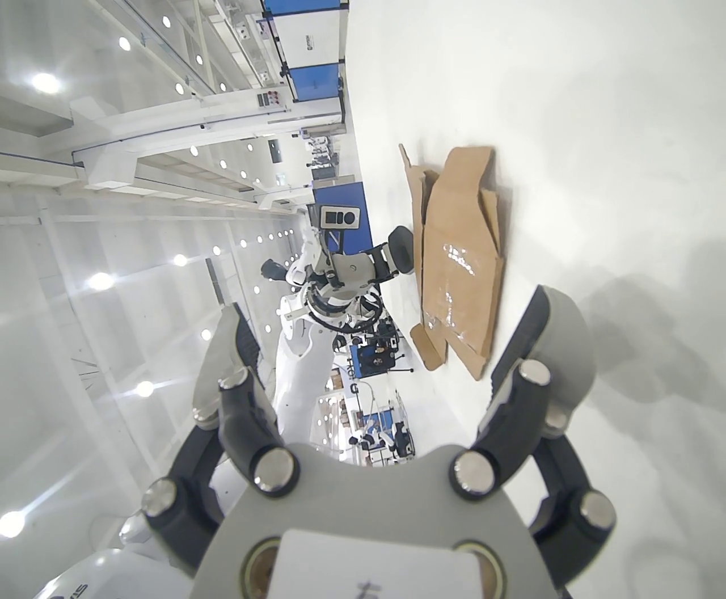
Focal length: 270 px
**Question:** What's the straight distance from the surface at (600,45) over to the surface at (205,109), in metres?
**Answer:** 5.266m

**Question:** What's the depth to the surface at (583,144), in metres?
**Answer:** 0.100m

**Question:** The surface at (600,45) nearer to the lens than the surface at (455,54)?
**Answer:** yes

